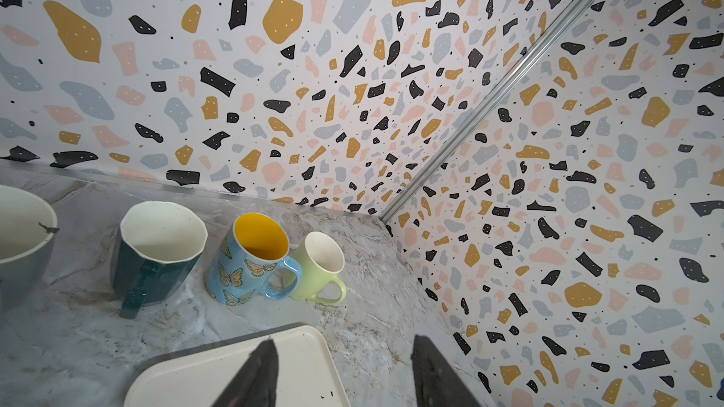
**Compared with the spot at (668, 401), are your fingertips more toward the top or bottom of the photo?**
top

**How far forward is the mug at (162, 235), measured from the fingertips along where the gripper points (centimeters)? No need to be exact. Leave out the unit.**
23

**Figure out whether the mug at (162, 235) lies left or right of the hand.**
left

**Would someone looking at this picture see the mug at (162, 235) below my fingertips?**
no

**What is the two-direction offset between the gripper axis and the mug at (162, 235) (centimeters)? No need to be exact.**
23 left, 10 down

